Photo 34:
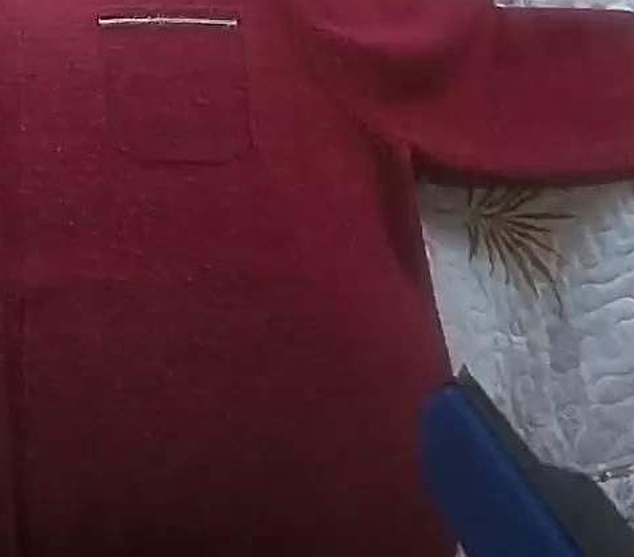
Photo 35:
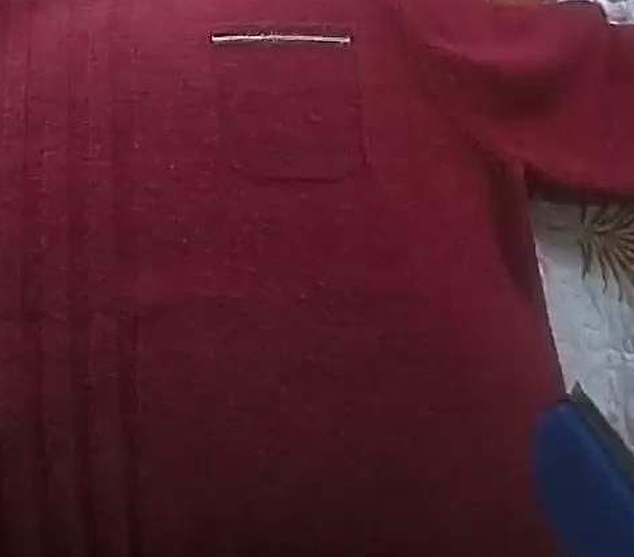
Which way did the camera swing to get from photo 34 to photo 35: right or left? Left.
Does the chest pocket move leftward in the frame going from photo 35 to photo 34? Yes.
